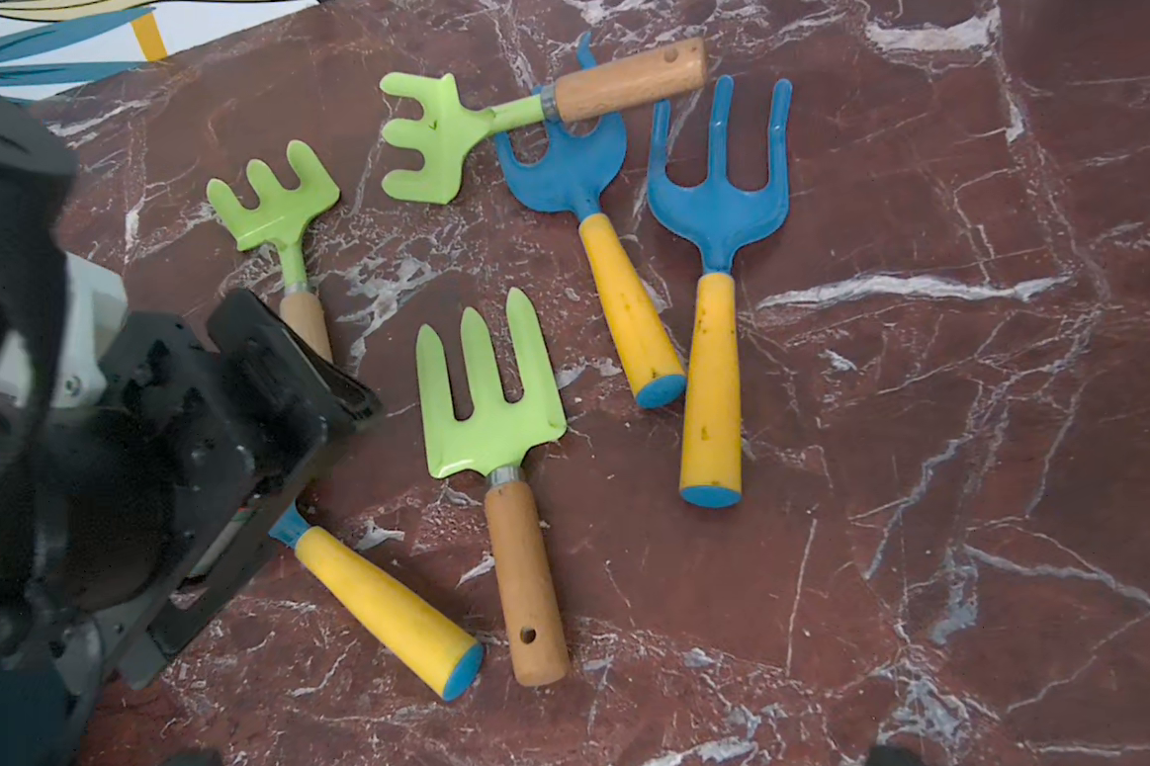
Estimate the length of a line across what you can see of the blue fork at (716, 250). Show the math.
Real size ~ 21.5 cm
Edge pixels: (710, 507), (721, 77)
Apparent size = sqrt((721 - 710)**2 + (507 - 77)**2) = 430 px
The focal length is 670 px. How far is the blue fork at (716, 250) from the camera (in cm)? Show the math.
Depth = focal length * real size / apparent size = 670 * 21.5 / 430 = 33.5 cm
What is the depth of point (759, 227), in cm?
33.3
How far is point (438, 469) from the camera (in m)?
0.33
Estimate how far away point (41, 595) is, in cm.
16.7
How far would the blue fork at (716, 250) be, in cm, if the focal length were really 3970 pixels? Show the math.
Depth = focal length * real size / apparent size = 3970 * 21.5 / 430 = 198.5 cm
